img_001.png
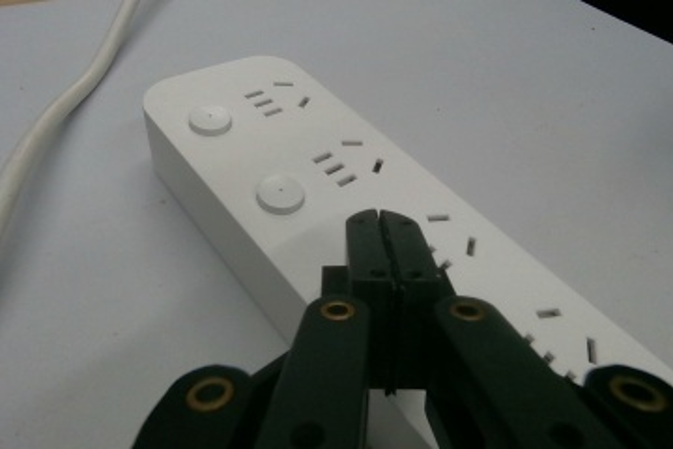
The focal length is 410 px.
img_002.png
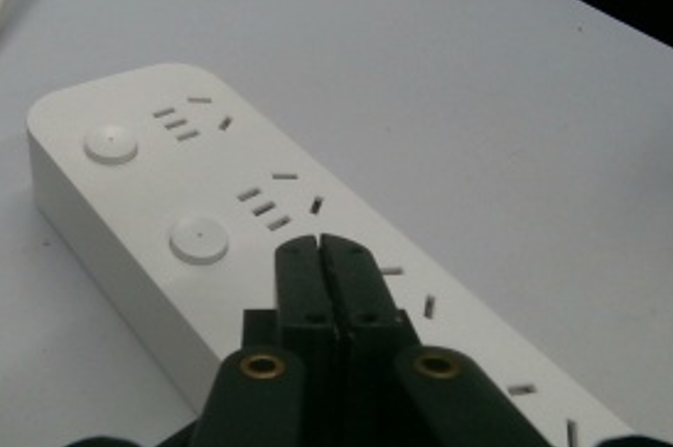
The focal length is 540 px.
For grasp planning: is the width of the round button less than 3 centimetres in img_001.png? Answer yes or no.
Yes.
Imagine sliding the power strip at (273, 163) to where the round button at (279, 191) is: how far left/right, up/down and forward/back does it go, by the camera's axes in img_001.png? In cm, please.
0.3 centimetres to the right, 1.0 centimetres down and 1.0 centimetres back.
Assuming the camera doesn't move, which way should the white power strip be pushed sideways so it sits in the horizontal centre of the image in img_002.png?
Right.
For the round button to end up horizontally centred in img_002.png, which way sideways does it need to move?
Right.
